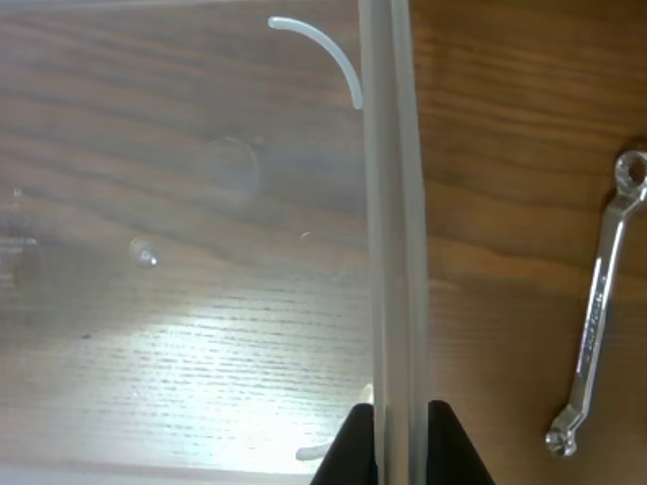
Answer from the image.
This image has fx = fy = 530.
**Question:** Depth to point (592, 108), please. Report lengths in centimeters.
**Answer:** 23 cm.

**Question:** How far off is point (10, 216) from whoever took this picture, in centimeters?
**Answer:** 24 cm.

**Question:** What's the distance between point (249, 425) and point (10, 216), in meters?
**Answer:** 0.14 m.

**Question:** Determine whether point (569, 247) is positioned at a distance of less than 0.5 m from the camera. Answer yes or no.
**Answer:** Yes.

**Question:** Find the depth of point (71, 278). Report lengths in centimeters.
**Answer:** 25 cm.

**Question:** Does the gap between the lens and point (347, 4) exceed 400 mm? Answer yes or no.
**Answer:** No.

